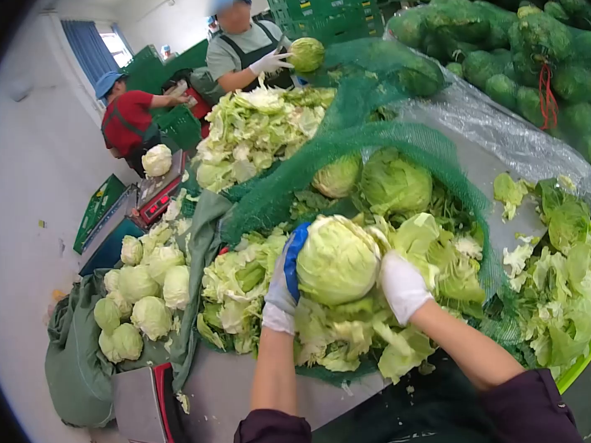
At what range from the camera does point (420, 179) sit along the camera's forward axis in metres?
0.49

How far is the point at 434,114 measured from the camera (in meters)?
0.76

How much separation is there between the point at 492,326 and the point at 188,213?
99.7 centimetres

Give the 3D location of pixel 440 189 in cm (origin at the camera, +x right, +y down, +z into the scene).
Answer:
(37.2, -8.6, 58.3)

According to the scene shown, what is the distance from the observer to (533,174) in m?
0.47

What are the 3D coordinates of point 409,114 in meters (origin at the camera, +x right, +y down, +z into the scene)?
(0.396, -0.397, 0.803)

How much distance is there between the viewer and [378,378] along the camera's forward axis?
1.380ft

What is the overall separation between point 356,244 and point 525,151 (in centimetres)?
65.1

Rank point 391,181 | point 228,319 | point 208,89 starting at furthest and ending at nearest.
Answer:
point 208,89 → point 228,319 → point 391,181

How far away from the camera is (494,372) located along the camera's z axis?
20.9 cm

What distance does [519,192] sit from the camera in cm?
48.0

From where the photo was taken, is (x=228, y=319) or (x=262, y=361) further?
(x=228, y=319)

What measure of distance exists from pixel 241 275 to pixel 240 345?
0.574ft

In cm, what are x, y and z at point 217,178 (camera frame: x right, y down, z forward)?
(-28.8, -15.2, 89.6)

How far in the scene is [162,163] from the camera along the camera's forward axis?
99.2cm

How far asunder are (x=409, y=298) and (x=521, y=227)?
0.40 m

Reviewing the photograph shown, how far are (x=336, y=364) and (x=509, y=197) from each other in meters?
0.59

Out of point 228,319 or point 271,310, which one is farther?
point 228,319

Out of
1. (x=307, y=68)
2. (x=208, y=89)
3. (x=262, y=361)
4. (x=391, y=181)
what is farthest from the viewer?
(x=208, y=89)

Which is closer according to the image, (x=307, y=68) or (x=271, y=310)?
(x=271, y=310)

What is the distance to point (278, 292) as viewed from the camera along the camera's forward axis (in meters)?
0.41

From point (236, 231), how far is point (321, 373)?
1.302 feet

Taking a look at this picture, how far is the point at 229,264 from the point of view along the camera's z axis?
0.61 m
